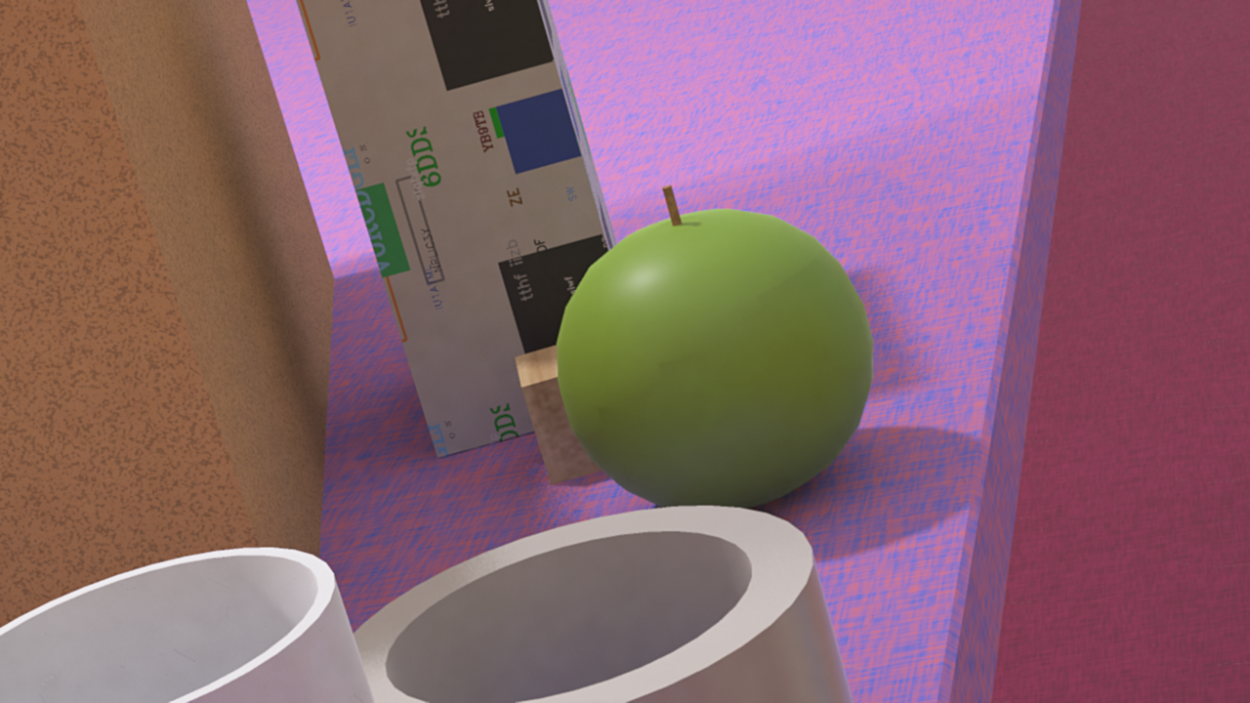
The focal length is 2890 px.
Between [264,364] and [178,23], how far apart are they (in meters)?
0.104

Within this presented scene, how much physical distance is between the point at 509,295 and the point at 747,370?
5.78 inches

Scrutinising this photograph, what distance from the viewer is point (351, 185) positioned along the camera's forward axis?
4.009 feet

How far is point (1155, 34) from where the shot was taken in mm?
4600

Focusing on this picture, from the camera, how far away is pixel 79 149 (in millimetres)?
655

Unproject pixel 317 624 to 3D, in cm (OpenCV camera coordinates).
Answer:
(-5.3, 4.7, 50.3)

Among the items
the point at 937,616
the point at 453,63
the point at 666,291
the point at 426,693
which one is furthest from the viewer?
the point at 453,63

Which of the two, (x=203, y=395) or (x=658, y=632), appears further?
(x=203, y=395)

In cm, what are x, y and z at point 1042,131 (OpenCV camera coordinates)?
(14.8, -7.8, 102.5)

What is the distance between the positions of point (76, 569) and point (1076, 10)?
0.700 m

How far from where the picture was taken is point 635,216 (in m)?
1.047

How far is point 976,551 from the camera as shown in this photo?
685 millimetres

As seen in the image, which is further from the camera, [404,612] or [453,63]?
[453,63]

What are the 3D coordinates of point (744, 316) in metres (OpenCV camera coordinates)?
(0.029, -0.008, 0.703)

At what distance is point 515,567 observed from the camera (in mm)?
612

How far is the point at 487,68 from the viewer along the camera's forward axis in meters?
0.812

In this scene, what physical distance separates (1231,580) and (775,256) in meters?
1.991

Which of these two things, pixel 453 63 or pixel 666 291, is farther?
pixel 453 63

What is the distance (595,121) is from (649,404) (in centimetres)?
51.7

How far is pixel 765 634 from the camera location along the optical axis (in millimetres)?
544

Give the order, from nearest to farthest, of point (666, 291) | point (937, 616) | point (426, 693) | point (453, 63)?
1. point (426, 693)
2. point (937, 616)
3. point (666, 291)
4. point (453, 63)

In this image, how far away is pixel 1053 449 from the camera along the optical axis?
304.3 cm

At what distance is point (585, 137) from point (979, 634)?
28.6cm
